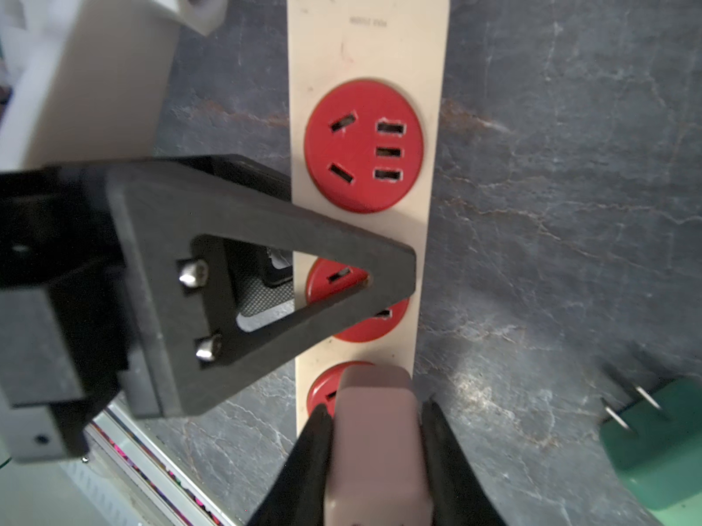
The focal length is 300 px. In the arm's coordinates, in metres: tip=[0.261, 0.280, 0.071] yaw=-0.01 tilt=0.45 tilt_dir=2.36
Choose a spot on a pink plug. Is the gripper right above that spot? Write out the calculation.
Pink plug: at (377, 449)
Spot straight below the gripper: (412, 344)
Error right in the picture ~ 0.008 m, ignoring height (the point only appears left of the landing spot because of the viewpoint)
Error up in the picture ~ 0.010 m, ignoring height (the point only appears below the landing spot because of the viewpoint)
Picture right, in the arm's axes = (cos(yaw), sin(yaw)) = (cos(-0.01), sin(-0.01)) = (1.000, -0.010)
Picture up, in the arm's axes = (-sin(yaw), cos(yaw)) = (0.010, 1.000)
Move = error right * picture right + error up * picture up = 0.008 * (1.000, -0.010) + 0.010 * (0.010, 1.000) = (0.008, 0.010) m
Target = tip + move = (0.261, 0.280) + (0.008, 0.010) = (0.269, 0.290) m
Distance to move = sqrt(0.008**2 + 0.010**2) = 0.013 m
Lined up (within 0.02 m)? 0.013 < 0.02, so yes
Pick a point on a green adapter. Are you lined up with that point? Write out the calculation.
Green adapter: at (687, 456)
Spot straight below the gripper: (412, 344)
Error right in the picture ~ 0.098 m
Error up in the picture ~ -0.011 m
Picture right, in the arm's axes = (cos(yaw), sin(yaw)) = (cos(-0.01), sin(-0.01)) = (1.000, -0.010)
Picture up, in the arm's axes = (-sin(yaw), cos(yaw)) = (0.010, 1.000)
Move = error right * picture right + error up * picture up = 0.098 * (1.000, -0.010) + (-0.011) * (0.010, 1.000) = (0.098, -0.012) m
Target = tip + move = (0.261, 0.280) + (0.098, -0.012) = (0.359, 0.268) m
Distance to move = sqrt(0.098**2 + (-0.012)**2) = 0.099 m
Lined up (within 0.02 m)? 0.099 >= 0.02, so no
